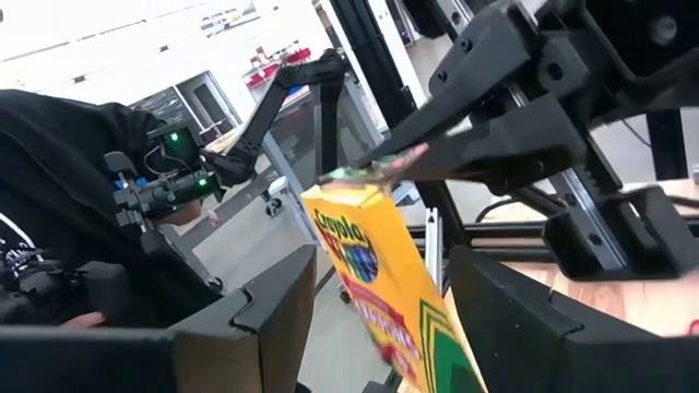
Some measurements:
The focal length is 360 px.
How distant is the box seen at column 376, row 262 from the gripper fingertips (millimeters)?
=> 3mm
